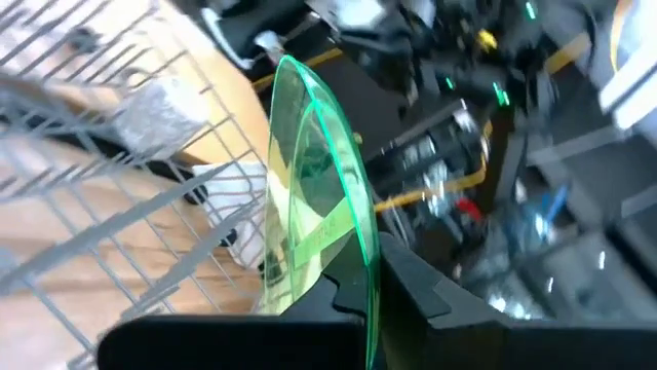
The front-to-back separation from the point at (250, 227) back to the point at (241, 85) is 83.2 cm.
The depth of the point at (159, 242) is 49.0 cm.
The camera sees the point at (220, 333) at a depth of 3.5 cm.
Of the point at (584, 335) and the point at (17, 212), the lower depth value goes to the point at (584, 335).
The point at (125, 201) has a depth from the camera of 47.0 cm.
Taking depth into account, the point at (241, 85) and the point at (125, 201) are 109.4 cm apart.
